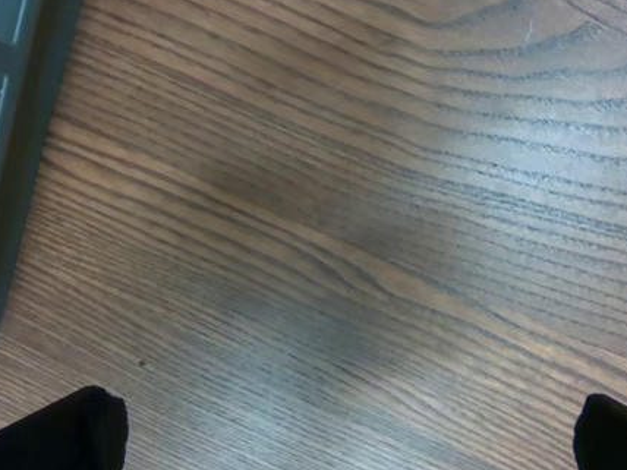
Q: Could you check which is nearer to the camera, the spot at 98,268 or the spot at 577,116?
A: The spot at 577,116.
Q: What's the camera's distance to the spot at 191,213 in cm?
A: About 22.2cm.
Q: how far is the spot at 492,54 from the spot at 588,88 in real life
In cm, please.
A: About 4.1cm.
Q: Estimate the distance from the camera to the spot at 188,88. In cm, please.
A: About 21.3cm.
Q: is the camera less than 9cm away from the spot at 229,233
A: No.
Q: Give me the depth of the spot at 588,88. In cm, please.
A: About 18.6cm.
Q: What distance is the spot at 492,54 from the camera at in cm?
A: About 19.0cm.
